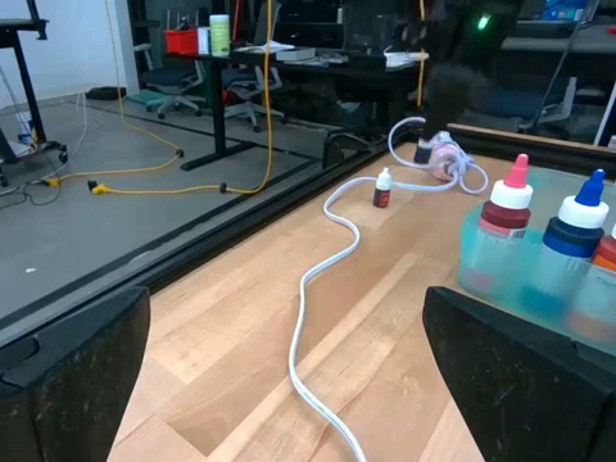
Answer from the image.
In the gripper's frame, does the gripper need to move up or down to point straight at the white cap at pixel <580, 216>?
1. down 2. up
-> 1
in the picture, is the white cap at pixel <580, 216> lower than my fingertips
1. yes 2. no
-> 2
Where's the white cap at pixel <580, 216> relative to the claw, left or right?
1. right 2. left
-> 1
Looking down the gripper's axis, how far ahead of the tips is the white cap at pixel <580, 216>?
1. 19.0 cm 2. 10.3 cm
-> 1
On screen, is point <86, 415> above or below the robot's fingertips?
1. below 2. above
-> 1
